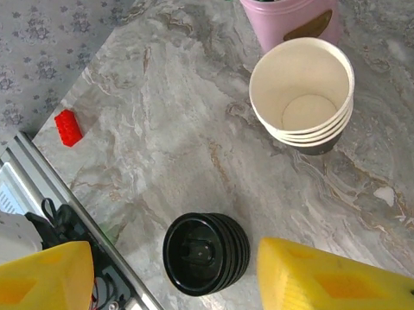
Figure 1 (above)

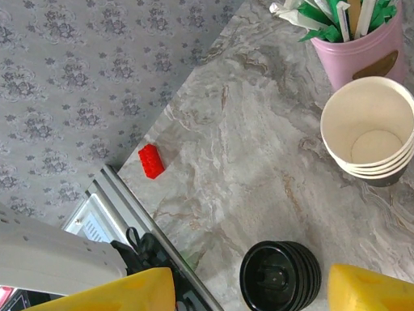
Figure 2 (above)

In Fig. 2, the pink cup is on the right.
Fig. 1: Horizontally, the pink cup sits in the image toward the right.
